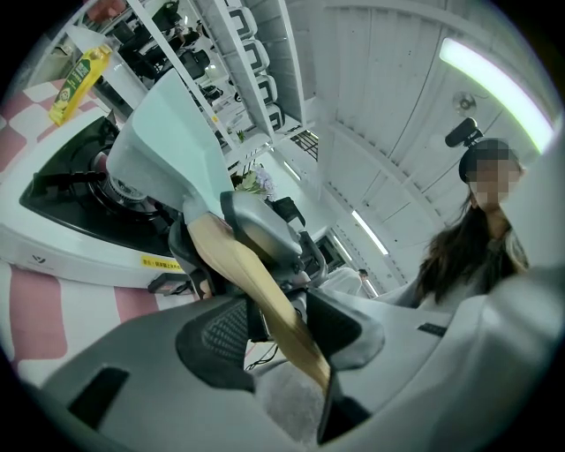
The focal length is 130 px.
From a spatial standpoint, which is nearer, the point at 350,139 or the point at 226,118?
the point at 350,139

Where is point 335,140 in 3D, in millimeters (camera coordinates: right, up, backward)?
(1084, 1773, -2393)

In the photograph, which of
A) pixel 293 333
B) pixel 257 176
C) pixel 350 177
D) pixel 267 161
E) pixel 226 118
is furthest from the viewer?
pixel 267 161

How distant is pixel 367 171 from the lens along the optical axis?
213.8 centimetres

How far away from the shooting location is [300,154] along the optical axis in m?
4.315

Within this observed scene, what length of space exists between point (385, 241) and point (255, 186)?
3449mm

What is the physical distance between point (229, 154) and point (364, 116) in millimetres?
2031

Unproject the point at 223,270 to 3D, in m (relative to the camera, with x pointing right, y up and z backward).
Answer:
(-0.042, -0.032, -0.088)

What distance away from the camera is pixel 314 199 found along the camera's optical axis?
4460 mm

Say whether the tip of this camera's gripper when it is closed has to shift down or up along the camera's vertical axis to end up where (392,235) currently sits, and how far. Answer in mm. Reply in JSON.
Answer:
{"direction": "down", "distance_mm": 146}

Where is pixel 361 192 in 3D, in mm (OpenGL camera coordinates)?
(1750, 738, -2673)

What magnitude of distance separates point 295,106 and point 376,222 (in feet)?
9.288

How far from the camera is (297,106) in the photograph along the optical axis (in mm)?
1143

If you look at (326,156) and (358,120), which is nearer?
(358,120)

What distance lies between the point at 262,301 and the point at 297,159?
4906 mm

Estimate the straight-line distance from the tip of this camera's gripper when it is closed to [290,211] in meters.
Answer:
1.013

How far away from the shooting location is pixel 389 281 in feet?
10.381

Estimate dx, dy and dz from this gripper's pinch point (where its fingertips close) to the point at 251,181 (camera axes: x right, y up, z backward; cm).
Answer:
(-11.8, 20.9, -33.4)

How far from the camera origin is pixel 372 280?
12.752 feet

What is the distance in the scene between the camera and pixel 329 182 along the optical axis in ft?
12.117

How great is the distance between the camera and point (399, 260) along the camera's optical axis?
249.7 cm

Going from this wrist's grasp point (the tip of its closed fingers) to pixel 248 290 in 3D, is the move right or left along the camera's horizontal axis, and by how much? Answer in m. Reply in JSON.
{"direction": "left", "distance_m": 0.031}

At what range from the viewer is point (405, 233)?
1993 mm

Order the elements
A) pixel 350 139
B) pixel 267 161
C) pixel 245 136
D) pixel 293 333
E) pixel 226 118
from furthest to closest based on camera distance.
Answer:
1. pixel 267 161
2. pixel 226 118
3. pixel 350 139
4. pixel 245 136
5. pixel 293 333

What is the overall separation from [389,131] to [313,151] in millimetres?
3193

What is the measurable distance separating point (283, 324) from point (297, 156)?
4.978m
